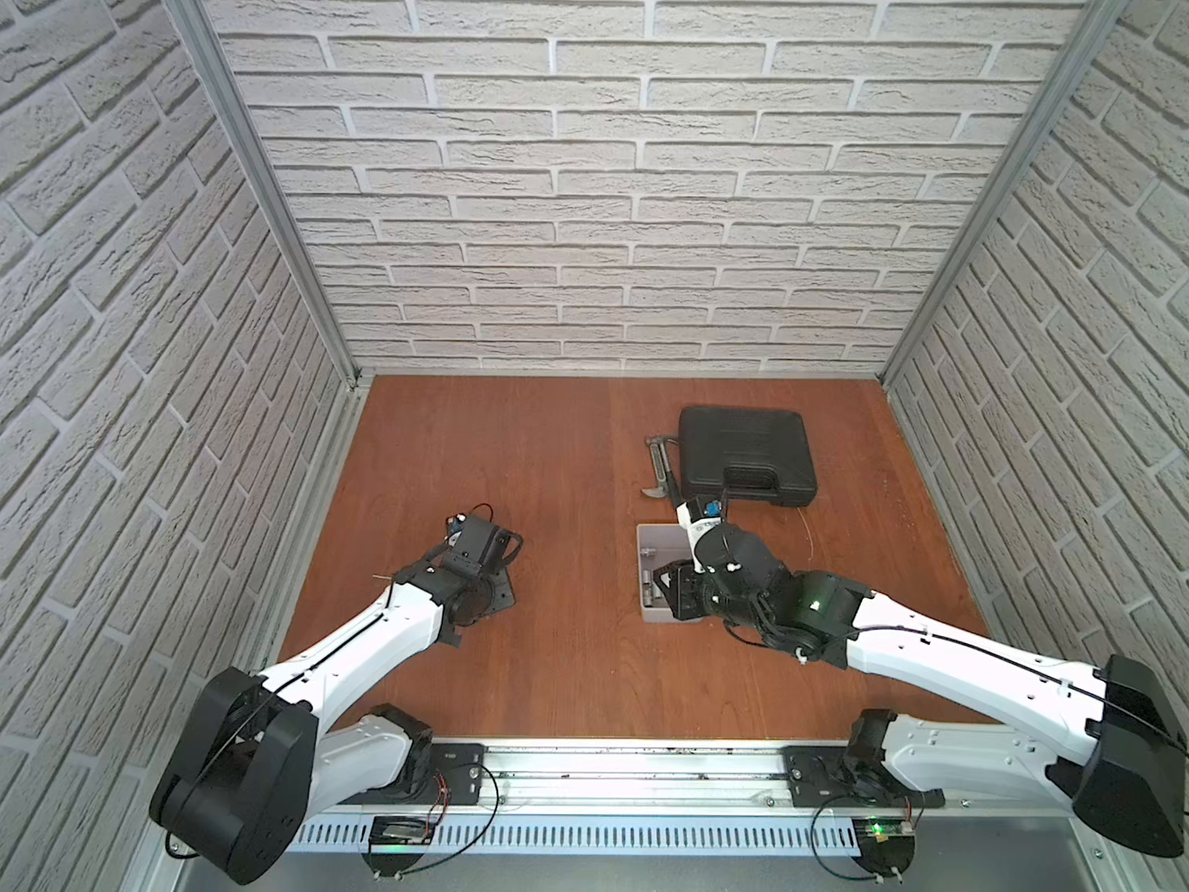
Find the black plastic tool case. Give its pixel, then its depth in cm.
(727, 453), 103.8 cm
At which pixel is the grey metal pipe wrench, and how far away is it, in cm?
(657, 446), 110.4 cm
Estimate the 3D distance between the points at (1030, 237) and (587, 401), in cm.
79.5
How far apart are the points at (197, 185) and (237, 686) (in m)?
0.695
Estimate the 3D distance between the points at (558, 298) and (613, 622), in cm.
62.0
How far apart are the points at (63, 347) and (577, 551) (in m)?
0.709
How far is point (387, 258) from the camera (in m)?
1.049
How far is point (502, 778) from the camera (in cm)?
76.8
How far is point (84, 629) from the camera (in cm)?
61.7
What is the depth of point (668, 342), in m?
1.210
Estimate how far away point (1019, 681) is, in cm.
45.6
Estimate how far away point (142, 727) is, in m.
0.704
